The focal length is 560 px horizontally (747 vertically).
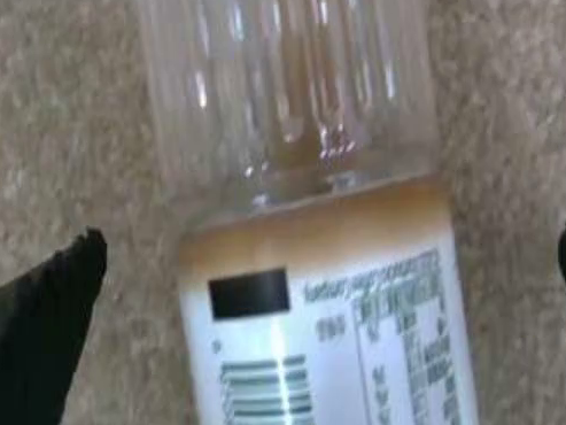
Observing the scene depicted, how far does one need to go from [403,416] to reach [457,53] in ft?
0.241

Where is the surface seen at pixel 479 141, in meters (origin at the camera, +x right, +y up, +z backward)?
(0.047, 0.012, -0.133)

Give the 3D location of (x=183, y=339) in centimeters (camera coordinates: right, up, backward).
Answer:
(-2.6, -2.6, -14.9)

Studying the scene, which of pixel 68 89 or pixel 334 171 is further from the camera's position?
pixel 68 89

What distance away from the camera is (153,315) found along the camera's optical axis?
0.151 m

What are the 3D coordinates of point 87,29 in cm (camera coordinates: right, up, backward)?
(-5.2, 3.7, -15.3)

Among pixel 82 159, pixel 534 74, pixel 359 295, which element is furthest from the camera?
pixel 82 159

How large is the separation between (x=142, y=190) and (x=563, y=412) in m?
0.114

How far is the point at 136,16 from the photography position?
0.150 metres

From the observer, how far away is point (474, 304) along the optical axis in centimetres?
13.3

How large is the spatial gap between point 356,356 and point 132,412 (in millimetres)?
88

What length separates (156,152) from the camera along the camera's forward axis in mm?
150

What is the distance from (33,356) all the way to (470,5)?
0.359 feet

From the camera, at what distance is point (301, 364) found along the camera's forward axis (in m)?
0.087

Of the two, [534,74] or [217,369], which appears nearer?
[217,369]

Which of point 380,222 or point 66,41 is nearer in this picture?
point 380,222

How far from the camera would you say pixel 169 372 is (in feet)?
0.493

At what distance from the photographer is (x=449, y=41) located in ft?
0.439

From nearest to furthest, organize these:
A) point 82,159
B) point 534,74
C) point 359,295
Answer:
point 359,295
point 534,74
point 82,159

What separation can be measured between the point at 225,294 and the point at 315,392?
1.9 centimetres

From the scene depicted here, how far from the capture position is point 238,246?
89 mm

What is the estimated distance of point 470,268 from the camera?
134 millimetres
